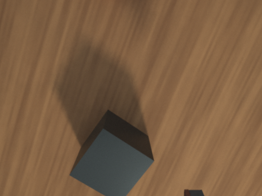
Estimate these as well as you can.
What's the z-distance of the block @ 113,157 from the camera? Answer in centimetres.

Its depth is about 13.6 cm.

For my depth test, please say which of the spot at pixel 57,31 and the spot at pixel 187,157 is the farther object.

That's the spot at pixel 187,157.

The spot at pixel 103,71 is how far from the camera? Answer in centimetres.

15.9 cm from the camera.

Need depth of the spot at pixel 148,189 from the camera. Answer in centimetres.

Close to 18.4 cm.

Tell me how far into the scene the spot at pixel 101,68 sits, measured from the camera. Answer in centimetres.

Somewhere near 15.9 cm.

